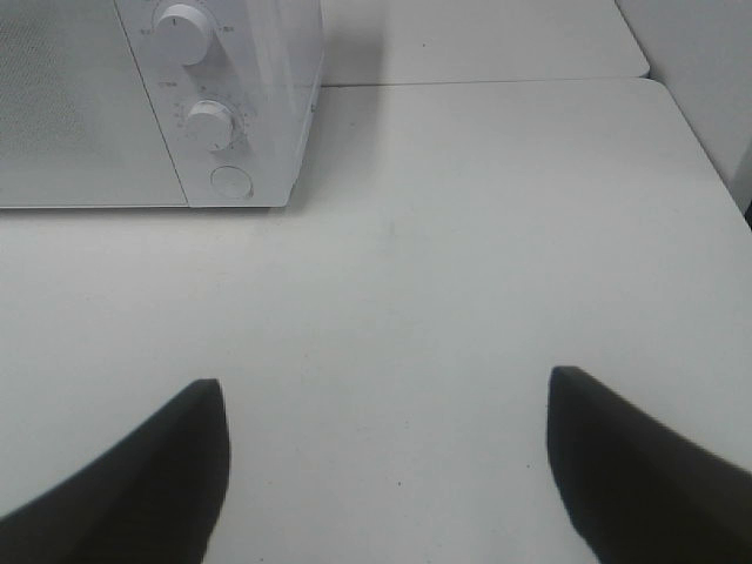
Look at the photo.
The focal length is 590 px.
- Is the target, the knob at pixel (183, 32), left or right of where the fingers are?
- left
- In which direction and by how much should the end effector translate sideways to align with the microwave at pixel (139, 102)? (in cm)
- left by 18 cm
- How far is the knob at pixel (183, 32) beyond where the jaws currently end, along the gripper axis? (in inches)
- 13 in
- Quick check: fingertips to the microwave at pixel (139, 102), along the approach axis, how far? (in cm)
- 39 cm
